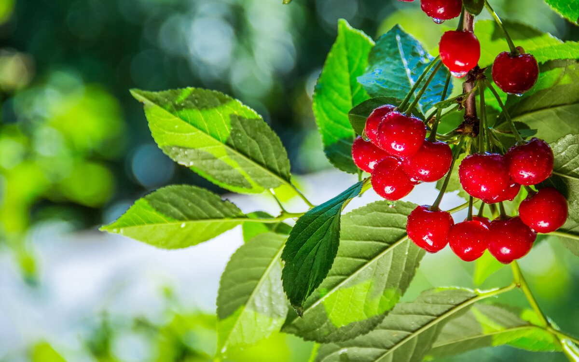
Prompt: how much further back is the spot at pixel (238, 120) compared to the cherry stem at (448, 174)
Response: Depth difference is 0.049m.

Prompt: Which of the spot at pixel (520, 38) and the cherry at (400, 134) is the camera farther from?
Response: The spot at pixel (520, 38).

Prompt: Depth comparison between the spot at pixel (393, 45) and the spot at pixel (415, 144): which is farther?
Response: The spot at pixel (393, 45) is farther.

